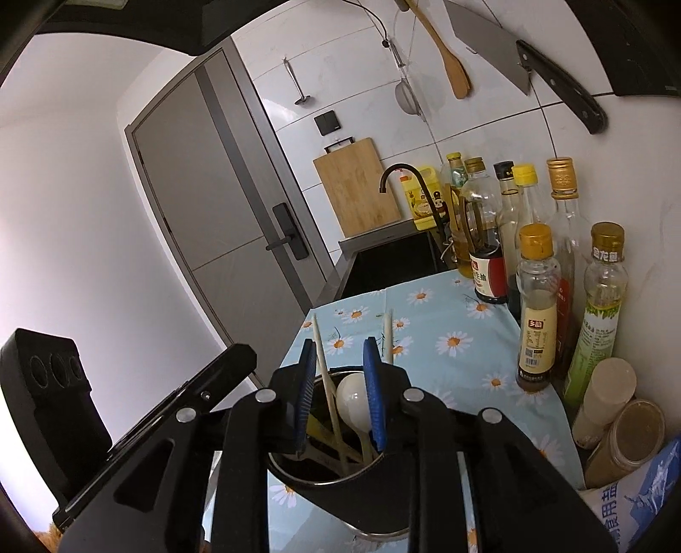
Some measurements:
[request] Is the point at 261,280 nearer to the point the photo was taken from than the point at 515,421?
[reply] nope
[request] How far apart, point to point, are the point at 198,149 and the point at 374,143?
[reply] 87.5 centimetres
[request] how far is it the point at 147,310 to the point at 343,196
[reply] 121.4 centimetres
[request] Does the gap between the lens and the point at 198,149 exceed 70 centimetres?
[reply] yep
